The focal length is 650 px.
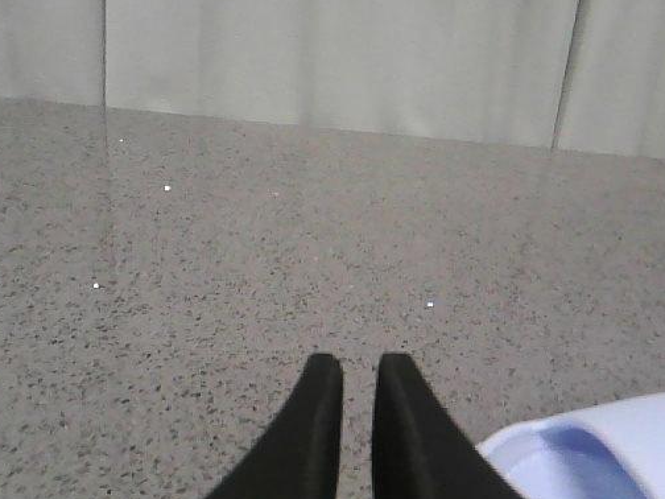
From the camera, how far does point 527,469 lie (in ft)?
0.69

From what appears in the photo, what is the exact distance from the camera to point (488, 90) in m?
0.62

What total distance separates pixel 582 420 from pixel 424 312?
0.426 ft

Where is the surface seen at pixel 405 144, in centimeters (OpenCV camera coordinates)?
(6.8, -9.8, 60.1)

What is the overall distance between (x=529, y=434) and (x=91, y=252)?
24.0cm

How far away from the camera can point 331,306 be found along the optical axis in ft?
1.06

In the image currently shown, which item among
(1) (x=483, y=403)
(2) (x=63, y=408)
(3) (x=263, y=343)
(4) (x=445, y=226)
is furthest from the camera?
(4) (x=445, y=226)

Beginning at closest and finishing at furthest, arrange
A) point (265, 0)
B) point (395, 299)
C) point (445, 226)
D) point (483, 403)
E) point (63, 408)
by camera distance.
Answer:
point (63, 408) → point (483, 403) → point (395, 299) → point (445, 226) → point (265, 0)

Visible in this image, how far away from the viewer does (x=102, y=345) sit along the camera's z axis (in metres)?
0.28

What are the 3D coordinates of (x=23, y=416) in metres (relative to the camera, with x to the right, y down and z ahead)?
(-0.107, 0.058, 0.237)

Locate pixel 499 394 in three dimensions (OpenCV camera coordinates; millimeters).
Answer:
(70, 61, 275)

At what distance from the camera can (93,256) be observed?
0.34 meters

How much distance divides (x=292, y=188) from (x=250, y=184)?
0.03m

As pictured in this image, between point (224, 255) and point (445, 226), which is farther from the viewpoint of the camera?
point (445, 226)

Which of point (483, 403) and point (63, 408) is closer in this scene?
point (63, 408)

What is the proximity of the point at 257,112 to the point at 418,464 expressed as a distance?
0.56m

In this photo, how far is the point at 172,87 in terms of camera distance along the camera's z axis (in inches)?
23.36

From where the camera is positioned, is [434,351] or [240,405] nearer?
[240,405]

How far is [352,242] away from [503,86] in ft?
1.04

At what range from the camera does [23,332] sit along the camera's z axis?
281mm

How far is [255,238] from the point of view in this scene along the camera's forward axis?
38.5cm

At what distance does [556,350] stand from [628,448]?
12.5 centimetres

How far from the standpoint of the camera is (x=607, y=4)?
0.59 m
